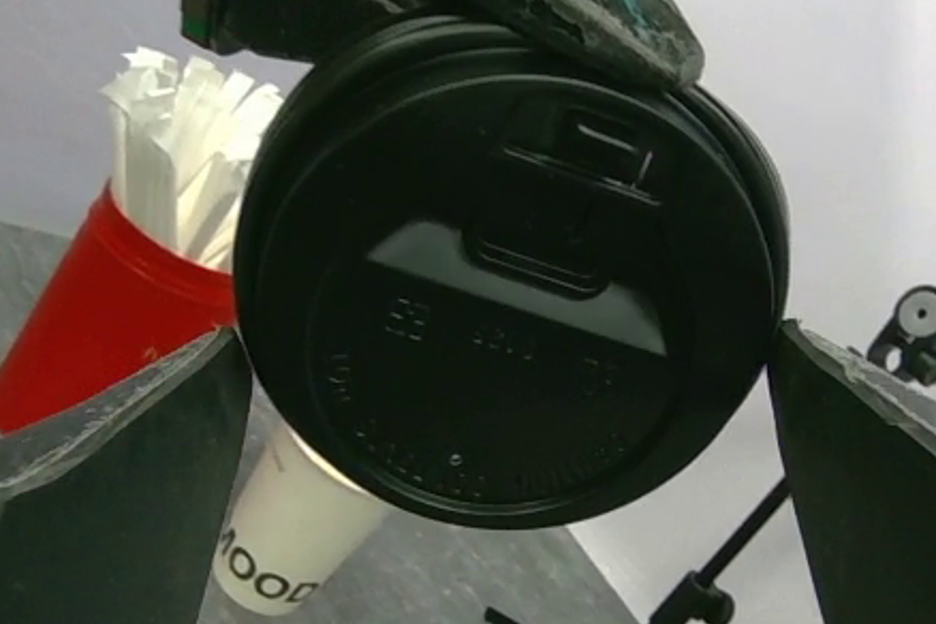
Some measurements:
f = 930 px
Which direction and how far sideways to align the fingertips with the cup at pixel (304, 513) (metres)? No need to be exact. left: 0.11 metres
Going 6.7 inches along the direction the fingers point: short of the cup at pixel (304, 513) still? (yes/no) no
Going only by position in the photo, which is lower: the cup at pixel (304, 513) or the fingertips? the cup at pixel (304, 513)
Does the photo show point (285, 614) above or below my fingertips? below
